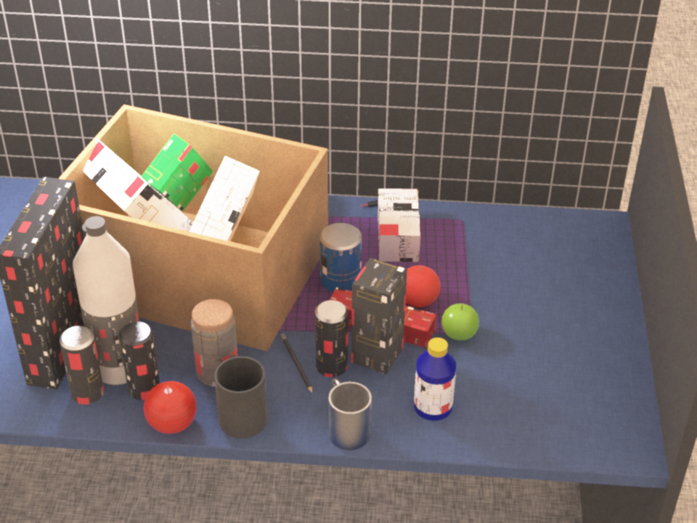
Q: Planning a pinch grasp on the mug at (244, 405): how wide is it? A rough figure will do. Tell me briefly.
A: 8 cm wide.
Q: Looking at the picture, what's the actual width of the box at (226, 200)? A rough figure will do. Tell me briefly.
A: I'd put it at 7 cm.
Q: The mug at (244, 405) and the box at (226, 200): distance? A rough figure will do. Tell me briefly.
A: Estimated: 36 cm.
